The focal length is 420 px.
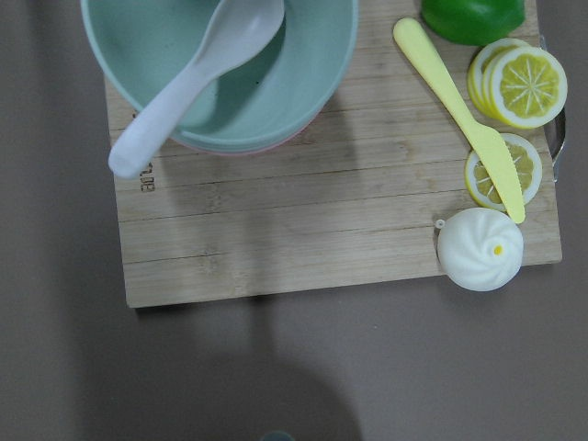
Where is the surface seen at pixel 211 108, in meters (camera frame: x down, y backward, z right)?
(-0.068, -0.261, -0.051)

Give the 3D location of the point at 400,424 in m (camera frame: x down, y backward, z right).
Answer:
(0.159, -0.328, 0.081)

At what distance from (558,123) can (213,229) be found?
0.281 m

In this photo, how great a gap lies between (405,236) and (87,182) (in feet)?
0.803

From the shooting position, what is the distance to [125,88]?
21.0 cm

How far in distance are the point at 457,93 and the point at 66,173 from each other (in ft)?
0.989

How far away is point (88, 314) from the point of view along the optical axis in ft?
1.051

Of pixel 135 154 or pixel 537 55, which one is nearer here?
pixel 135 154

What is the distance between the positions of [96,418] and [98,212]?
0.510 feet

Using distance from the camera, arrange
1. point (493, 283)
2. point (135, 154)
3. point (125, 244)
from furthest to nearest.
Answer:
point (125, 244)
point (493, 283)
point (135, 154)

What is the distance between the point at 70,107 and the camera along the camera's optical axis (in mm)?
321

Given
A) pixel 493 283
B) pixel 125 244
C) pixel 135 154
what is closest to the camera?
pixel 135 154

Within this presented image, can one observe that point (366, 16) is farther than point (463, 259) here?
Yes

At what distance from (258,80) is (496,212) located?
0.189 metres

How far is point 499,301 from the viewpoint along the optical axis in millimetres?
331

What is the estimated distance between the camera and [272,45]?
0.266 meters

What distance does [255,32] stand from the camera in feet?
0.834

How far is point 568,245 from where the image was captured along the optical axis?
0.333 m

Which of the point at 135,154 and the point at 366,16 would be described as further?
the point at 366,16

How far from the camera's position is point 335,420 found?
1.070ft

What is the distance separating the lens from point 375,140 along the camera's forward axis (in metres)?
0.323

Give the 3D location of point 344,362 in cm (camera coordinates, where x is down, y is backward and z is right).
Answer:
(11.0, -32.7, 3.8)

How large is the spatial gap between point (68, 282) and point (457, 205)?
30.1 cm
